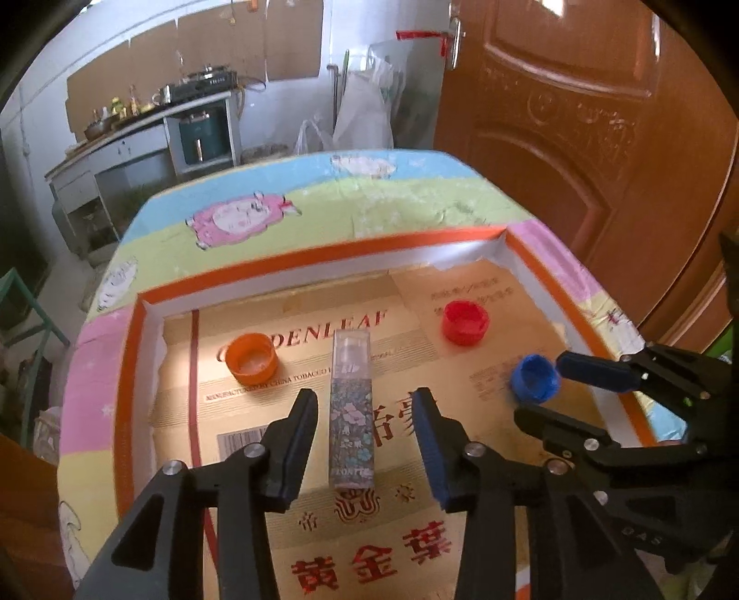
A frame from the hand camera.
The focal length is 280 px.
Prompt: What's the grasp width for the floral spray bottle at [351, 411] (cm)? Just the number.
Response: 2.0

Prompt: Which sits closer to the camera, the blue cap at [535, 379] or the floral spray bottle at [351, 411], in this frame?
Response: floral spray bottle

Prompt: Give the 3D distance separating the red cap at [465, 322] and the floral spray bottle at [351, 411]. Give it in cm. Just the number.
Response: 9.9

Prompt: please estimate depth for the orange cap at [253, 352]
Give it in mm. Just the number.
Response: 159

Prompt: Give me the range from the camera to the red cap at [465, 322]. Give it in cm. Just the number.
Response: 17.8

